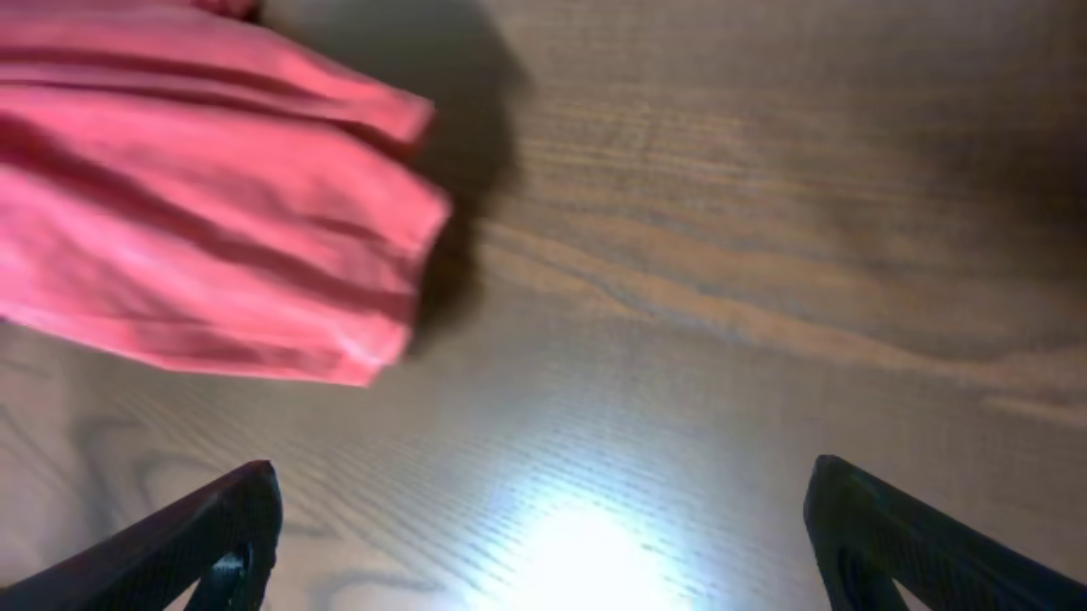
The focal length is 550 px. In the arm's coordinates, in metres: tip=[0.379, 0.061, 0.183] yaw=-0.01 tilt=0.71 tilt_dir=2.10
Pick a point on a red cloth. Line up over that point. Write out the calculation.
Red cloth: at (221, 226)
Where the gripper would land: (699, 435)
Error right in the picture ~ -0.203 m
Error up in the picture ~ 0.097 m
Picture right, in the arm's axes = (cos(yaw), sin(yaw)) = (cos(-0.01), sin(-0.01)) = (1.000, -0.010)
Picture up, in the arm's axes = (-sin(yaw), cos(yaw)) = (0.010, 1.000)
Move = error right * picture right + error up * picture up = -0.203 * (1.000, -0.010) + 0.097 * (0.010, 1.000) = (-0.202, 0.099) m
Target = tip + move = (0.379, 0.061) + (-0.202, 0.099) = (0.177, 0.160) m
Distance to move = sqrt((-0.202)**2 + 0.099**2) = 0.225 m
Already lined up (within 0.02 m)? 0.225 >= 0.02, so no
